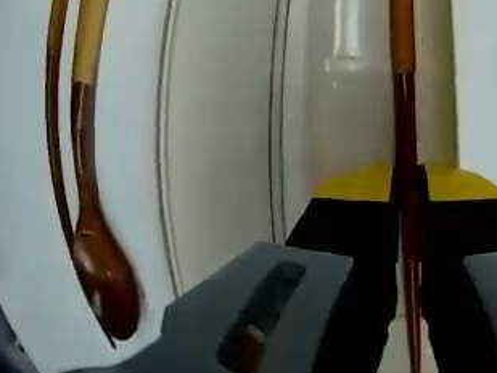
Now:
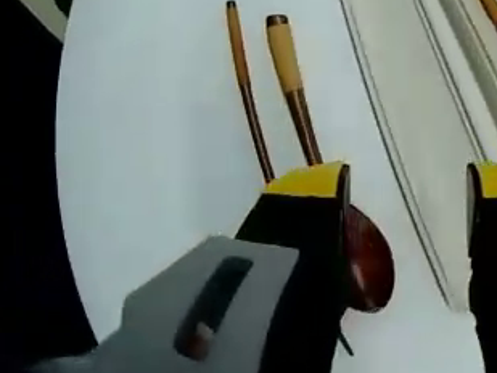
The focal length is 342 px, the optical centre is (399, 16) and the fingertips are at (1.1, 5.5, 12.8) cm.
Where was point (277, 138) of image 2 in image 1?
[65, 139]
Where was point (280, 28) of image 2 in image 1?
out of view
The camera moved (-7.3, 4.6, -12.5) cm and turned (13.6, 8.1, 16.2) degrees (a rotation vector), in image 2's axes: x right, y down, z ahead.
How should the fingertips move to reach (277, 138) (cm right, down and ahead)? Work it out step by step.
Same point in image 1: (65, 139)
Lens distortion: too large to triangulate
Depth ~ 17.7 cm
Right of the camera ~ -7.0 cm
Down from the camera ~ 7.0 cm
From the fingertips = (right, down, depth) - fingertips = (-7.0, 7.0, 17.7) - (1.1, 5.5, 12.8) = (-8.1, 1.5, 4.9) cm
If I closed now, would that point be between the fingertips? no
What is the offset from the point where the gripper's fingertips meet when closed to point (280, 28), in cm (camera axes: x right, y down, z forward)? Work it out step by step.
Same point in image 1: out of view, so can't triangulate
Depth ~ 20.9 cm
Right of the camera ~ -7.6 cm
Down from the camera ~ 0.8 cm
From the fingertips = (right, down, depth) - fingertips = (-7.6, 0.8, 20.9) - (1.1, 5.5, 12.8) = (-8.7, -4.7, 8.1) cm
If I closed now, would that point be between the fingertips? no
